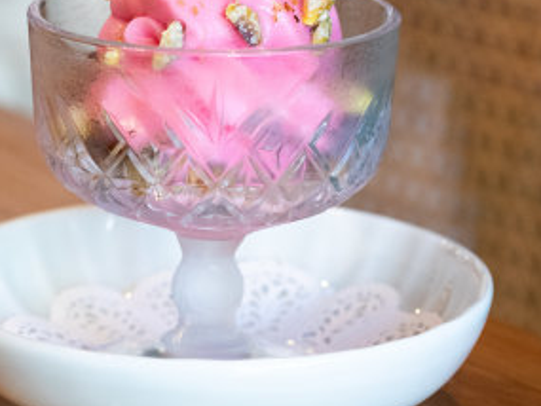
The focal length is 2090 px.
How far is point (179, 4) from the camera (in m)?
0.518
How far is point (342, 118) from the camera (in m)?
0.525
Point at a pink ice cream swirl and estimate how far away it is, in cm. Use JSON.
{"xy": [211, 12], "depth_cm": 51.9}
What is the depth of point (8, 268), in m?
0.587
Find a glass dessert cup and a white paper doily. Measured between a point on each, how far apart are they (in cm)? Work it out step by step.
Glass dessert cup: pixel (211, 137), depth ≈ 51.1 cm
White paper doily: pixel (261, 313), depth ≈ 58.4 cm
Offset across the image ≈ 5.3 cm
Depth offset = 58.4 − 51.1 = 7.3 cm
Straight-line distance = √(offset across the image² + depth offset²) = √(5.3² + 7.3²) = 9.0 cm
